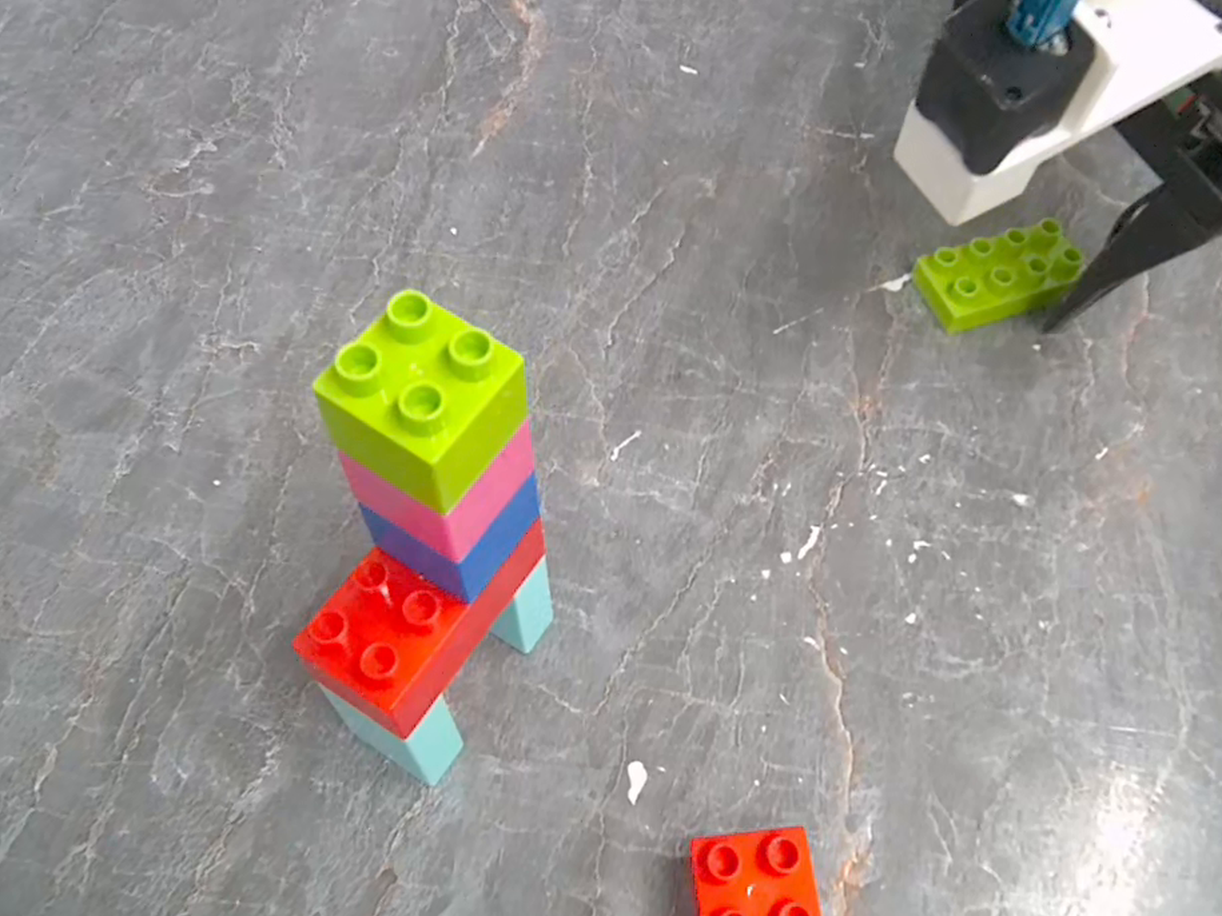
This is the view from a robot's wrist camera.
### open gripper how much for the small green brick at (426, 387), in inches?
1.4 inches

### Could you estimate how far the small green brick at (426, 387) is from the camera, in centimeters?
18.1 centimeters

